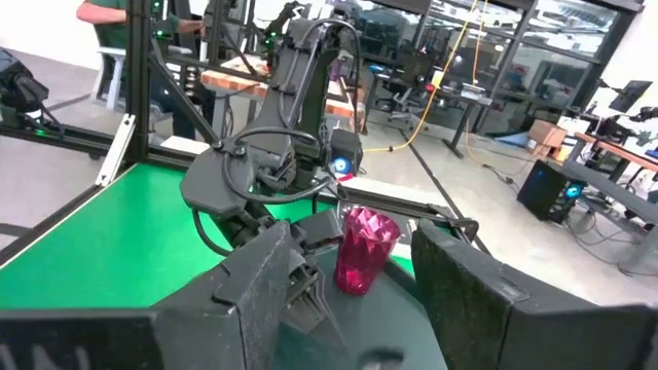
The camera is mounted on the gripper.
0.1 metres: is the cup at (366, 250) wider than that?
no
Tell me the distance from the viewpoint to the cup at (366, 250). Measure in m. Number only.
0.464
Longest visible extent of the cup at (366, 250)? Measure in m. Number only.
0.127
